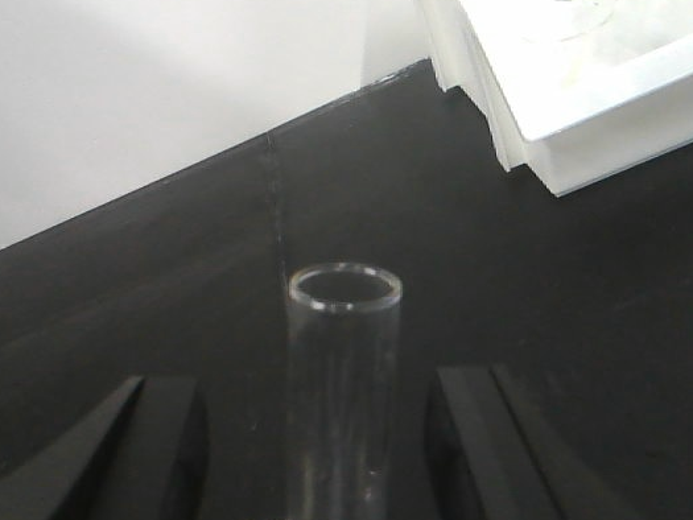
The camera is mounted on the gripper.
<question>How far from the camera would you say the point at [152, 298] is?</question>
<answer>0.446m</answer>
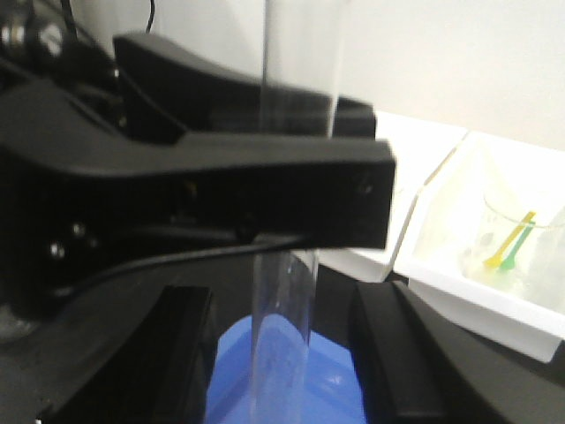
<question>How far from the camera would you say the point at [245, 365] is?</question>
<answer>0.368m</answer>
